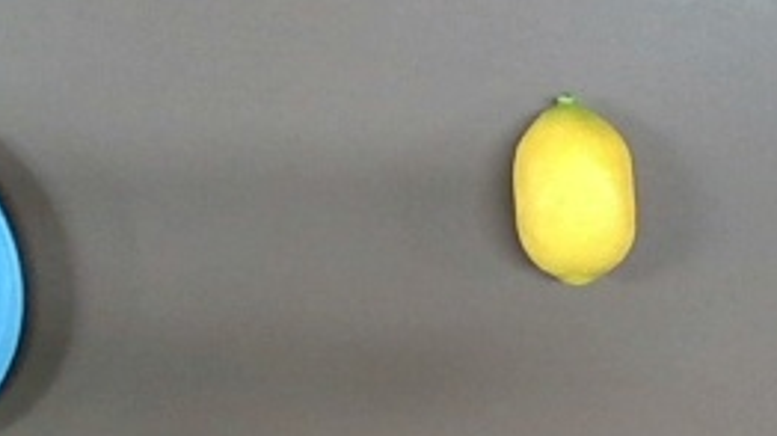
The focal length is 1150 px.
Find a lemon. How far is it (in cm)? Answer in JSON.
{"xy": [576, 215], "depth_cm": 53.9}
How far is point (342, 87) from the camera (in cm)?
59.4
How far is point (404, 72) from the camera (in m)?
0.591
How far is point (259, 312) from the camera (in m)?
0.618
